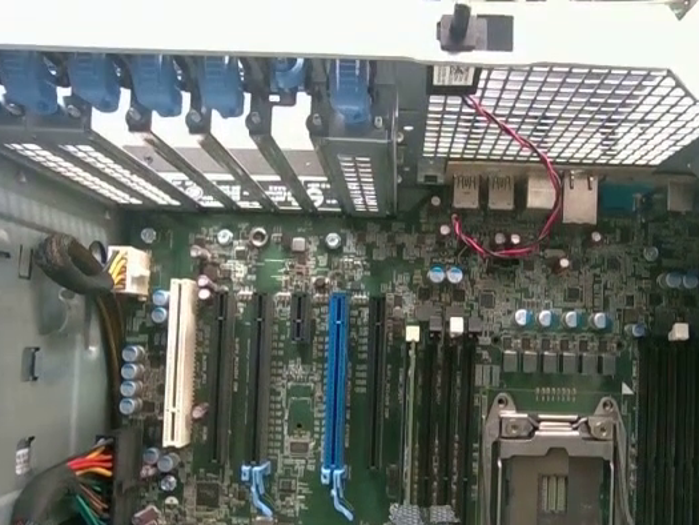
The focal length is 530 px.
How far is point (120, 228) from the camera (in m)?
0.287
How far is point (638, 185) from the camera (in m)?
0.270
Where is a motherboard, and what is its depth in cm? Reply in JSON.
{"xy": [385, 372], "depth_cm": 28.0}
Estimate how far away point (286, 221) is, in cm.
28.6
